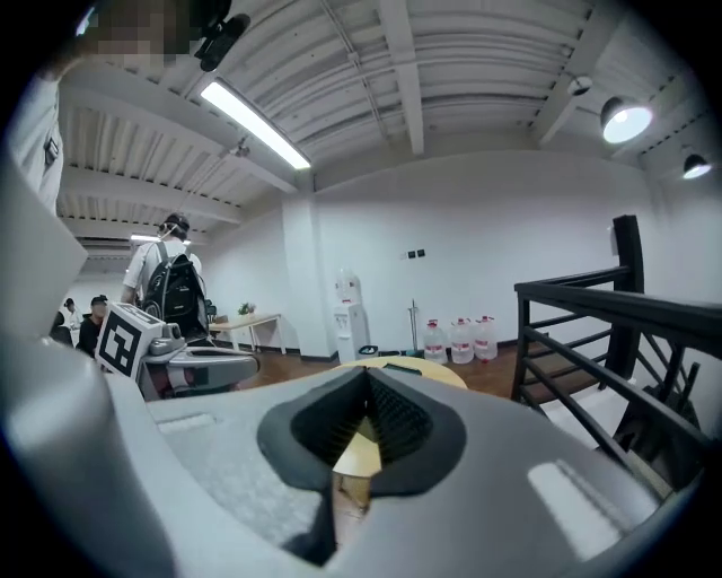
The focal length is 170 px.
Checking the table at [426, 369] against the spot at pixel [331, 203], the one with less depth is the table at [426, 369].
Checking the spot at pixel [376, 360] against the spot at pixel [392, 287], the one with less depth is the spot at pixel [376, 360].
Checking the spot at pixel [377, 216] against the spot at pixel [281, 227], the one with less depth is the spot at pixel [377, 216].
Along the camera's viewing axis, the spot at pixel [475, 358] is 5.5 ft out.
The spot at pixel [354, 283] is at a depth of 6.8 ft.
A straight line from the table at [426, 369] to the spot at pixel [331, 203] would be 7.5 ft long.
